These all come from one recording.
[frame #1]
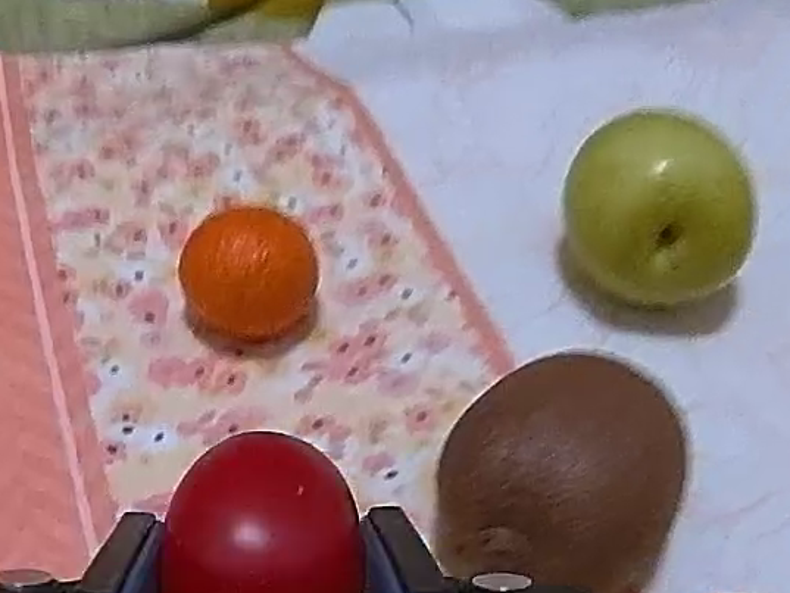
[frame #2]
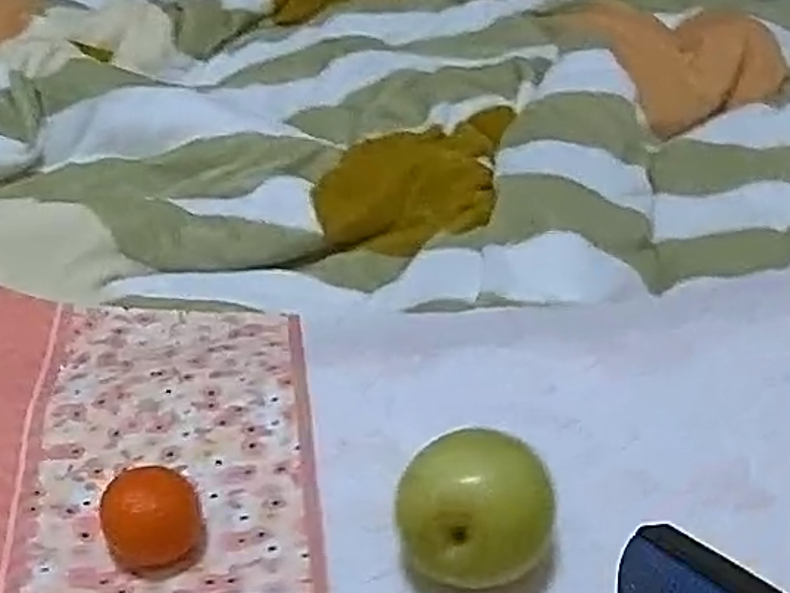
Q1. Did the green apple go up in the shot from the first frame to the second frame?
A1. No.

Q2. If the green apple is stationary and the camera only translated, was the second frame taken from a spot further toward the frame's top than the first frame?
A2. Yes.

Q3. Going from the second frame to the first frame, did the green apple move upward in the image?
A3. Yes.

